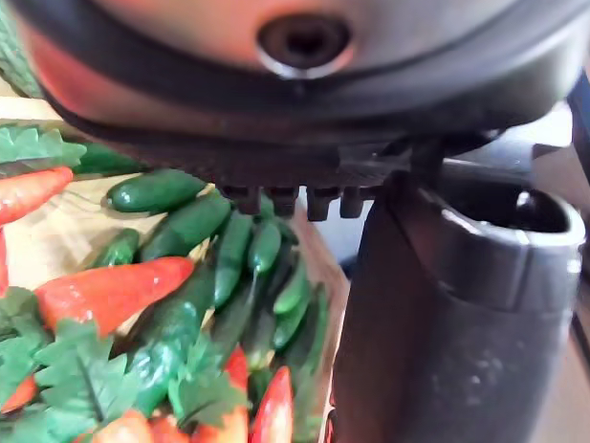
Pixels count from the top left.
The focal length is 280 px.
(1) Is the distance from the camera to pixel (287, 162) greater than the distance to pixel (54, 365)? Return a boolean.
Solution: False
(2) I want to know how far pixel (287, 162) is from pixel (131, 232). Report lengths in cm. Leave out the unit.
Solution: 22.7
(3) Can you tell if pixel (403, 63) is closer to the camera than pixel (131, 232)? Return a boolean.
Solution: True
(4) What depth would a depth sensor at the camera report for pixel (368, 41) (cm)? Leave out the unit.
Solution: 4.1
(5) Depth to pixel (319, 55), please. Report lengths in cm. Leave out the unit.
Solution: 4.4
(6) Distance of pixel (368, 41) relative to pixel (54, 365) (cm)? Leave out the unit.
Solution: 19.0
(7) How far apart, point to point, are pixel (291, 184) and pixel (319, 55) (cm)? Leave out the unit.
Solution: 4.0
